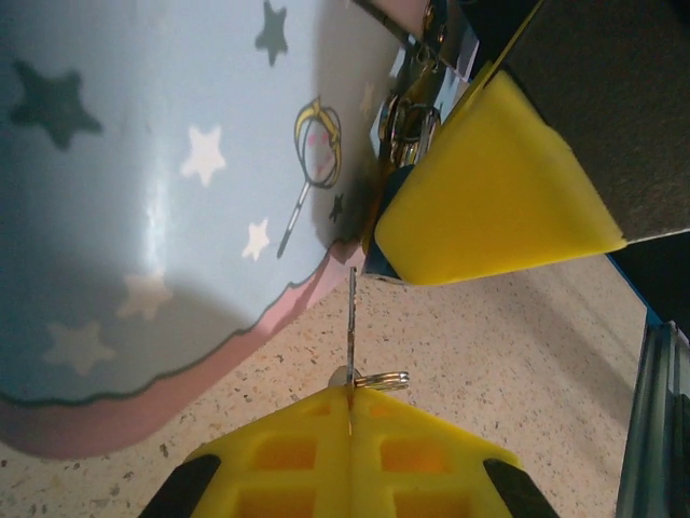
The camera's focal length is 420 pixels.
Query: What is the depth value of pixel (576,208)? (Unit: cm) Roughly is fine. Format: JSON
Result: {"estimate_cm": 7}
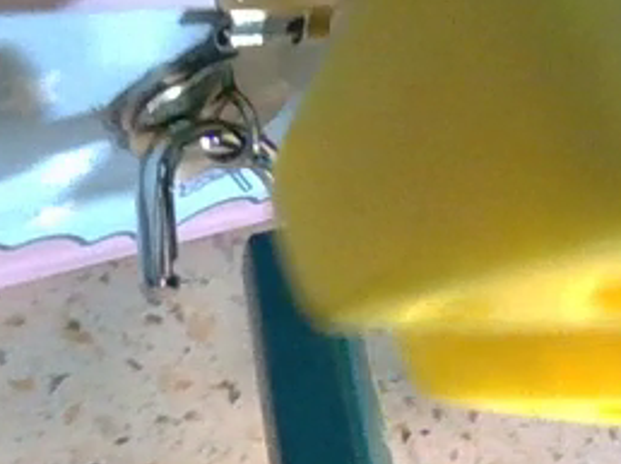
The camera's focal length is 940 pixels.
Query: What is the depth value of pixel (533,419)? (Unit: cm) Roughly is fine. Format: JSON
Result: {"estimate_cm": 18}
